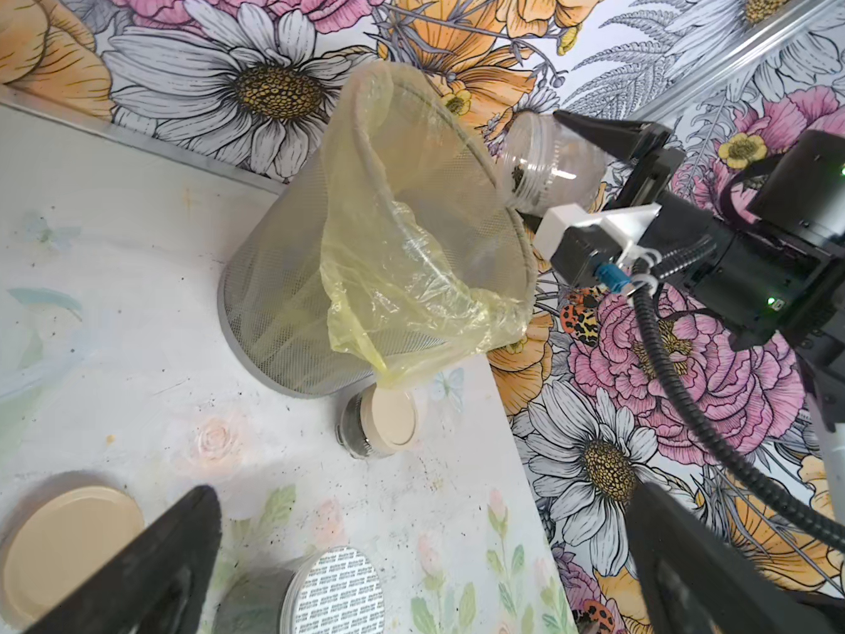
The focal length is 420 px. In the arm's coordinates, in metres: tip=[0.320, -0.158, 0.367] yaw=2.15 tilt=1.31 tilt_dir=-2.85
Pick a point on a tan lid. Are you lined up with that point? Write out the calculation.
Tan lid: pixel (86, 523)
Going straight down, the gripper lands at: (40, 615)
Gap right in the image ≈ 0.000 m
Gap up in the image ≈ 0.049 m
Image right, in the arm's axes = (cos(yaw), sin(yaw)) = (cos(2.15), sin(2.15)) = (-0.547, 0.837)
Image up, in the arm's axes = (-sin(yaw), cos(yaw)) = (-0.837, -0.547)
Move = gap right × image right + gap up × image up = 0.000 × (-0.547, 0.837) + 0.049 × (-0.837, -0.547) = (-0.041, -0.027) m
New position = tip + move = (0.320, -0.158) + (-0.041, -0.027) = (0.279, -0.185) m
Length of the move = √((-0.041)² + (-0.027)²) = 0.049 m
Lined up (within 0.02 m)? 0.049 ≥ 0.02, so no
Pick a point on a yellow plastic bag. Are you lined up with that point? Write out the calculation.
Yellow plastic bag: pixel (428, 264)
Going straight down, the gripper lands at: (40, 615)
Gap right in the image ≈ 0.082 m
Gap up in the image ≈ 0.175 m
Image right, in the arm's axes = (cos(yaw), sin(yaw)) = (cos(2.15), sin(2.15)) = (-0.547, 0.837)
Image up, in the arm's axes = (-sin(yaw), cos(yaw)) = (-0.837, -0.547)
Move = gap right × image right + gap up × image up = 0.082 × (-0.547, 0.837) + 0.175 × (-0.837, -0.547) = (-0.191, -0.027) m
New position = tip + move = (0.320, -0.158) + (-0.191, -0.027) = (0.129, -0.185) m
Length of the move = √((-0.191)² + (-0.027)²) = 0.193 m
Lined up (within 0.02 m)? 0.193 ≥ 0.02, so no
